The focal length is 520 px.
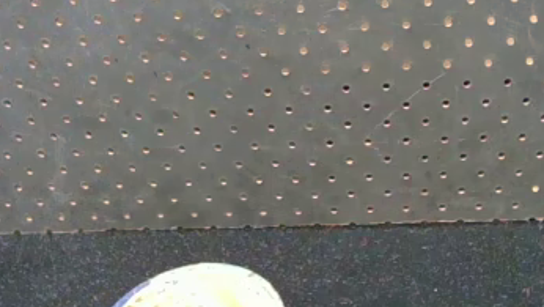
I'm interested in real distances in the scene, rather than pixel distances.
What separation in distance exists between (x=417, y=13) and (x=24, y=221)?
0.329m

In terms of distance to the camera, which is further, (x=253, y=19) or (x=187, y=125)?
(x=187, y=125)

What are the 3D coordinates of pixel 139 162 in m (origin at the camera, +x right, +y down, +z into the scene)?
(-0.093, 0.007, 0.381)

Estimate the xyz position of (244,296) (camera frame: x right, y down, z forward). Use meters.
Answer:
(-0.014, 0.075, 0.272)

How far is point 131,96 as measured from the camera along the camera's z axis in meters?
0.361

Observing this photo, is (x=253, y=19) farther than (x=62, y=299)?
No

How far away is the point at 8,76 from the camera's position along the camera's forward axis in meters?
0.370

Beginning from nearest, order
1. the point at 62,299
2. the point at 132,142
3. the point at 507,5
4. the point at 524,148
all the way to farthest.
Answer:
the point at 507,5 < the point at 524,148 < the point at 62,299 < the point at 132,142

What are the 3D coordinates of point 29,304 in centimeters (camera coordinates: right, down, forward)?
(-15.5, 9.8, 34.8)

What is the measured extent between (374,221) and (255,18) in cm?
16.2

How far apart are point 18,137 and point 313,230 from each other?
0.221 m

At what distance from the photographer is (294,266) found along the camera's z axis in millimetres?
340

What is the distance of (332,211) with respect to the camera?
0.368 meters

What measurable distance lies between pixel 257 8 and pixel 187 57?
0.056 m

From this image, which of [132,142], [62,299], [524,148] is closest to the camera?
[524,148]

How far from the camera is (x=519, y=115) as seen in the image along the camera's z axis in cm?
31.3

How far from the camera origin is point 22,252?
0.401m

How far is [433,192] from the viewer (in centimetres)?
34.7

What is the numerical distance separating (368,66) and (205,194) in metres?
0.150

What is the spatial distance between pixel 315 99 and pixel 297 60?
1.10 inches

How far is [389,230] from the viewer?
35.8cm

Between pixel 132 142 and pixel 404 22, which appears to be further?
pixel 132 142

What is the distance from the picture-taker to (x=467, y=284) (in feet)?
0.991
